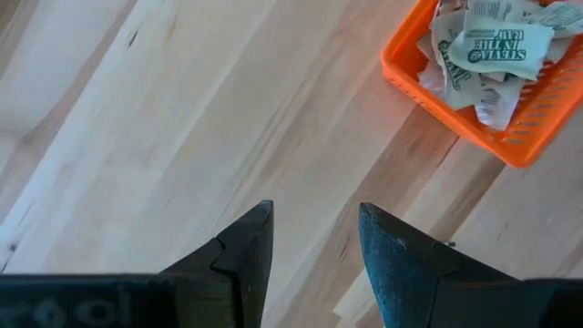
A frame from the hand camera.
[request] To get the orange bin at (551, 96) to the pale packet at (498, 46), which way does it have to go in the frame: down or up?
(a) up (b) down
[reply] (a)
[request] what side of the pale packet is the gripper on, horizontally speaking, in this image?
(a) left (b) right
[reply] (a)
[request] Which sideways direction, as seen in the image, moves the gripper toward the orange bin at (551, 96)?
(a) left (b) right
[reply] (b)
[request] If the gripper were moved 16 centimetres forward, would its fingertips stop short of the orange bin at (551, 96)?
(a) No (b) Yes
[reply] (a)
